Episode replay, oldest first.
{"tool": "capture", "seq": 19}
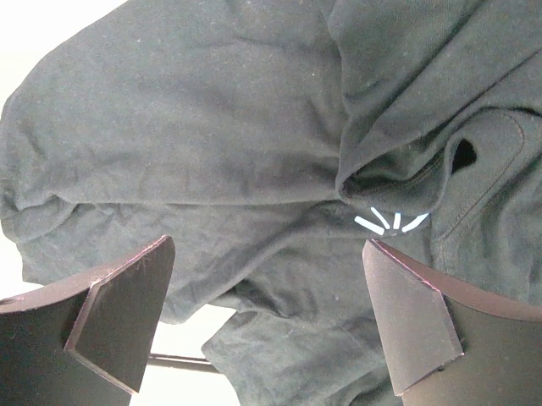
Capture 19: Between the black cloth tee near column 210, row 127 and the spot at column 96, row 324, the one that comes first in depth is the spot at column 96, row 324.
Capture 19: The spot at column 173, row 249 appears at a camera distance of 0.15 m.
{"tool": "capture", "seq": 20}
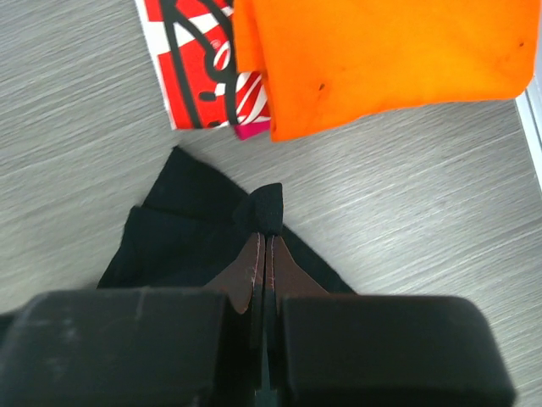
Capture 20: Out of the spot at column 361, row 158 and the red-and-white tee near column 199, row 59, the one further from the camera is the spot at column 361, row 158.
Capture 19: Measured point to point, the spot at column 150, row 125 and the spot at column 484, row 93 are 0.25 m apart.
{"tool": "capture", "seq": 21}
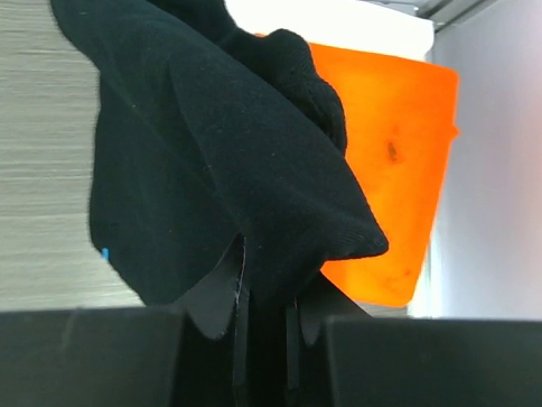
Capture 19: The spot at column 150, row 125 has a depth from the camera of 0.29 m.
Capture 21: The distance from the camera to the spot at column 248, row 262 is 0.11 m.
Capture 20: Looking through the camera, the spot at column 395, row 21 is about 0.19 m away.
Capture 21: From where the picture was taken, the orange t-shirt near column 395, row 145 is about 0.37 m away.
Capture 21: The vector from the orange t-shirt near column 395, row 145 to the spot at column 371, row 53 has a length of 0.08 m.
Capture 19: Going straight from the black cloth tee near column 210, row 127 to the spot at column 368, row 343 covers 0.21 m.
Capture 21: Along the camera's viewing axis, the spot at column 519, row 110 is 0.36 m out.
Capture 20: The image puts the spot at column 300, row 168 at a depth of 0.27 m.
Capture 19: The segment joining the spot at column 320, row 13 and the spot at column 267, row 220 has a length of 0.15 m.
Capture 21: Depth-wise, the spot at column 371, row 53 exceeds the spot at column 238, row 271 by 0.27 m.
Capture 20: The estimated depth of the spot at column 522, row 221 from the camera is 0.29 m.
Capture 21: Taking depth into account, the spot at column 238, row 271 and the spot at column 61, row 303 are 0.34 m apart.
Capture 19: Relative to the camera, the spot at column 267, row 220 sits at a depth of 0.27 m.
